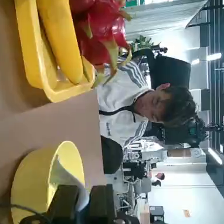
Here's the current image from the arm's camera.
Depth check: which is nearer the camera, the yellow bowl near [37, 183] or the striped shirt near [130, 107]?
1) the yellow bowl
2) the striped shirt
1) the yellow bowl
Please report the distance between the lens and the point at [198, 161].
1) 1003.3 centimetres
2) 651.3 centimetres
2) 651.3 centimetres
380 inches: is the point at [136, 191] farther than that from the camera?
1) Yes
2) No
2) No
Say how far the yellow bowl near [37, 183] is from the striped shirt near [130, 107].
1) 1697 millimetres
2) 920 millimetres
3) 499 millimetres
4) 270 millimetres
2) 920 millimetres
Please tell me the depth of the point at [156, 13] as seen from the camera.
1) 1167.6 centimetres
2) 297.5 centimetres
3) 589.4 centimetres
3) 589.4 centimetres
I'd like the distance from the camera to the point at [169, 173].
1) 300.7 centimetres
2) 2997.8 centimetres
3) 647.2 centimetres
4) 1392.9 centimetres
3) 647.2 centimetres
